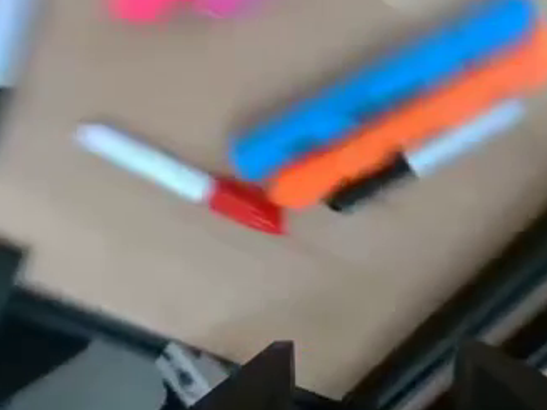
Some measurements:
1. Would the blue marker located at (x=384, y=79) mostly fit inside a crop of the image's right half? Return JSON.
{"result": "yes"}
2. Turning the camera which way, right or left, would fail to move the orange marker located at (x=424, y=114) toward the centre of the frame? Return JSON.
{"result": "left"}
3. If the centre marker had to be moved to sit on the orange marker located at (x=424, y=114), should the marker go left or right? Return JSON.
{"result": "right"}
